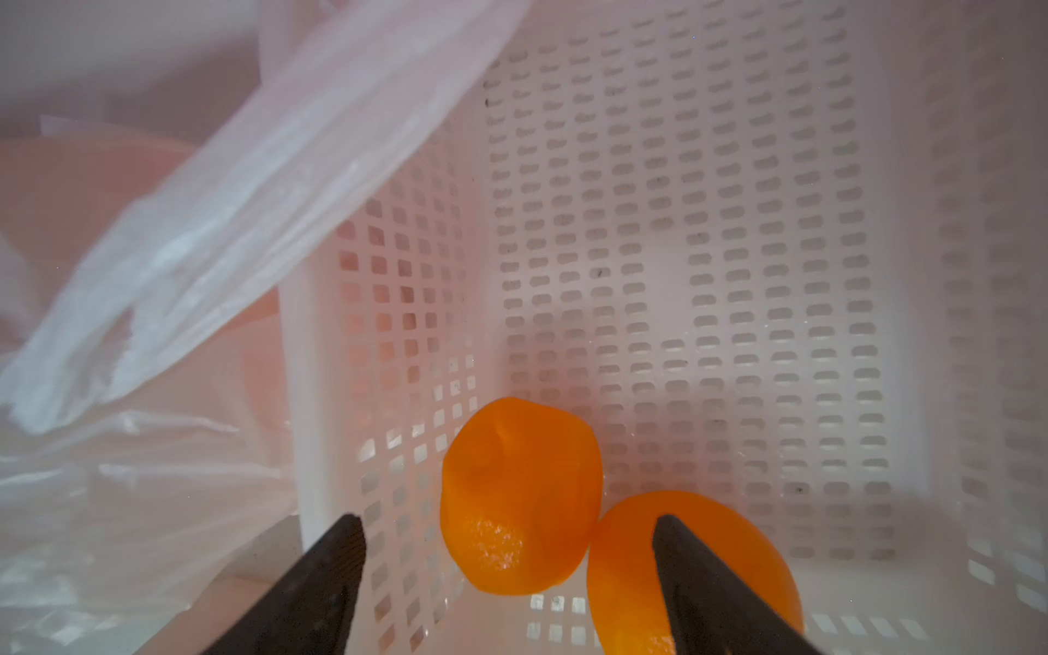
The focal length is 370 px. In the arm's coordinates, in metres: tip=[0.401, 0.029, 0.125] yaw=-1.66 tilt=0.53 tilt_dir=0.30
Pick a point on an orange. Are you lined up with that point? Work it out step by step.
Orange: at (522, 485)
Where the gripper would land: (533, 475)
Gap right in the picture: about -0.005 m
Gap up in the picture: about -0.002 m
Picture right, in the arm's axes = (cos(yaw), sin(yaw)) = (cos(-1.66), sin(-1.66)) = (-0.089, -0.996)
Picture up, in the arm's axes = (-sin(yaw), cos(yaw)) = (0.996, -0.089)
Move = gap right * picture right + gap up * picture up = -0.005 * (-0.089, -0.996) + (-0.002) * (0.996, -0.089) = (-0.002, 0.005) m
Target = tip + move = (0.401, 0.029) + (-0.002, 0.005) = (0.399, 0.034) m
Distance to move = sqrt((-0.002)^2 + 0.005^2) = 0.005 m
Lined up (within 0.02 m)? 0.005 < 0.02, so yes
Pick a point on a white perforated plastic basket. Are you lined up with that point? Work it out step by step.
White perforated plastic basket: at (707, 235)
Where the gripper would land: (533, 475)
Gap right in the picture: about 0.077 m
Gap up in the picture: about 0.097 m
Picture right, in the arm's axes = (cos(yaw), sin(yaw)) = (cos(-1.66), sin(-1.66)) = (-0.089, -0.996)
Picture up, in the arm's axes = (-sin(yaw), cos(yaw)) = (0.996, -0.089)
Move = gap right * picture right + gap up * picture up = 0.077 * (-0.089, -0.996) + 0.097 * (0.996, -0.089) = (0.090, -0.085) m
Target = tip + move = (0.401, 0.029) + (0.090, -0.085) = (0.491, -0.056) m
Distance to move = sqrt(0.090^2 + (-0.085)^2) = 0.124 m
Lined up (within 0.02 m)? 0.124 >= 0.02, so no
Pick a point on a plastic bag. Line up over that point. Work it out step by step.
Plastic bag: at (333, 124)
Where the gripper would land: (533, 475)
Gap right in the picture: about -0.031 m
Gap up in the picture: about 0.089 m
Picture right, in the arm's axes = (cos(yaw), sin(yaw)) = (cos(-1.66), sin(-1.66)) = (-0.089, -0.996)
Picture up, in the arm's axes = (-sin(yaw), cos(yaw)) = (0.996, -0.089)
Move = gap right * picture right + gap up * picture up = -0.031 * (-0.089, -0.996) + 0.089 * (0.996, -0.089) = (0.091, 0.023) m
Target = tip + move = (0.401, 0.029) + (0.091, 0.023) = (0.492, 0.052) m
Distance to move = sqrt(0.091^2 + 0.023^2) = 0.094 m
Already lined up (within 0.02 m)? 0.094 >= 0.02, so no
